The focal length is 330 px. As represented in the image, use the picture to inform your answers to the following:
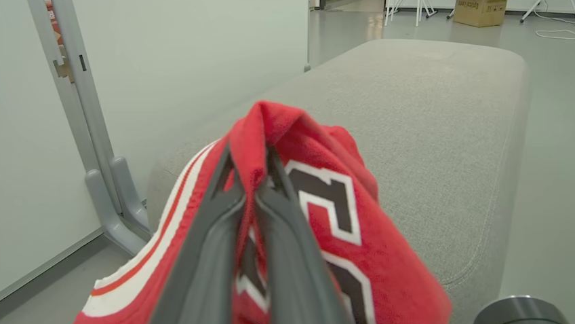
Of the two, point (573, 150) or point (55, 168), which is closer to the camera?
point (55, 168)

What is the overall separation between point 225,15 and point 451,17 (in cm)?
321.4

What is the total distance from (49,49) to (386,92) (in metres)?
0.705

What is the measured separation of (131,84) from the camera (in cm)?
75.5

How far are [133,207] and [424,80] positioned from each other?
0.784m

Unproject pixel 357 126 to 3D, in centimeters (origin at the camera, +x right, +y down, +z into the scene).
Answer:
(12.2, -6.5, 60.8)

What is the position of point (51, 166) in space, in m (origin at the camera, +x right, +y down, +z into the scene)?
(-0.503, 0.012, 0.647)

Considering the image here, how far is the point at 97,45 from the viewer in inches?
25.79

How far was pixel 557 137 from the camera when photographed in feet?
4.427

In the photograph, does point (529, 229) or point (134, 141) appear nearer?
point (134, 141)

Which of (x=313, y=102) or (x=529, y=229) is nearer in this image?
(x=313, y=102)

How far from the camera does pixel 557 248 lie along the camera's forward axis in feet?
2.892

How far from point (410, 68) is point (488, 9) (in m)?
2.761

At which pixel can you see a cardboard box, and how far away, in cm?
(481, 3), 295.9 cm

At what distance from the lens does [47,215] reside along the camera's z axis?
0.667m

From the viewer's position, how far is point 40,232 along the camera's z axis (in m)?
0.666

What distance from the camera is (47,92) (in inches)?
23.57

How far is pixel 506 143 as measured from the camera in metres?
0.618
